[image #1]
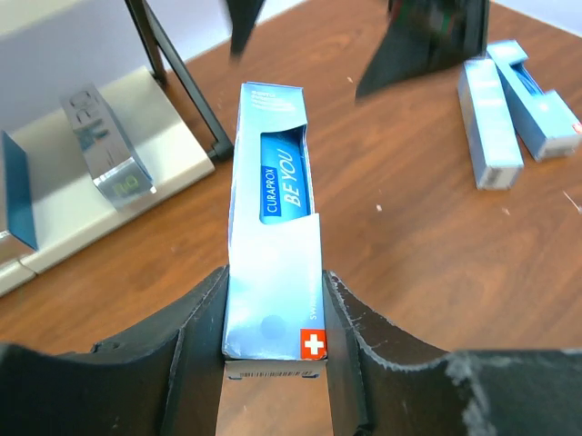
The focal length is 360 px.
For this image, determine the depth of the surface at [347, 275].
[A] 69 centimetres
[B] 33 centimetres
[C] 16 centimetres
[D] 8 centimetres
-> B
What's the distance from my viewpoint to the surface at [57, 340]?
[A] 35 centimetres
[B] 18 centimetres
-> A
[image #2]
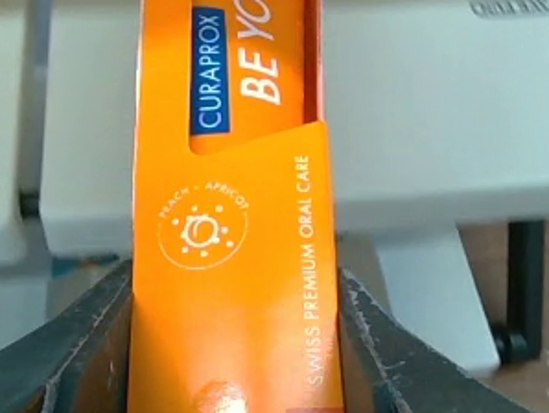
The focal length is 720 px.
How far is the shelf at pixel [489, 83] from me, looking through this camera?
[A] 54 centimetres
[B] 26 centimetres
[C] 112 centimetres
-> B
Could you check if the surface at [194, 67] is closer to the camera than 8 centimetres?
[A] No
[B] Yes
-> A
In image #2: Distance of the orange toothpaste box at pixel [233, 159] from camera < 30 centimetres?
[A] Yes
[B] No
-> A
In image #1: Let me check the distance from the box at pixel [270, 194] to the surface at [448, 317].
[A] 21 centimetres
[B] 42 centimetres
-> A
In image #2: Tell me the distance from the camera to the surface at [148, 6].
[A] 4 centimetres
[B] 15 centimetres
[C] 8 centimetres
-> B
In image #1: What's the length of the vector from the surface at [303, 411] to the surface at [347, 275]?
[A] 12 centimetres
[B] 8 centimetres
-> A
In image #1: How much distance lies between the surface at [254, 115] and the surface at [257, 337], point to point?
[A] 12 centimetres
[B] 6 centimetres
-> A
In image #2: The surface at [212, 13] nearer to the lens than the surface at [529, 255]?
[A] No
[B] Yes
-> B
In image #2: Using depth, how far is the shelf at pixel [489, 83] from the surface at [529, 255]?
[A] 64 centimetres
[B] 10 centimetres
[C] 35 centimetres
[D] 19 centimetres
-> D
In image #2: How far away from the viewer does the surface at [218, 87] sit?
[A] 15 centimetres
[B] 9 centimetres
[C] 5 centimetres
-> A
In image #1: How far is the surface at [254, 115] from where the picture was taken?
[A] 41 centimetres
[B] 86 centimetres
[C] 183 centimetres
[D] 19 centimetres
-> D
